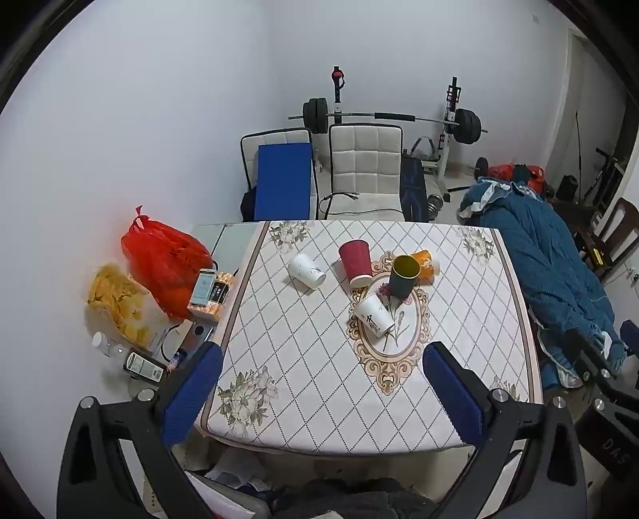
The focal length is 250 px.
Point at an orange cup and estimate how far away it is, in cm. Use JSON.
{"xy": [426, 266], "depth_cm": 59.7}
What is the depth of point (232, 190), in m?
1.189
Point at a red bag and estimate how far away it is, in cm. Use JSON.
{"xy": [168, 260], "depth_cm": 57.8}
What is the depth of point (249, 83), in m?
1.116
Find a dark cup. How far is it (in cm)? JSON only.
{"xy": [404, 278], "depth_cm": 53.6}
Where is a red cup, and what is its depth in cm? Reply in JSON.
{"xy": [356, 262], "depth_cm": 62.3}
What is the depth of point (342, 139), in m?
1.168
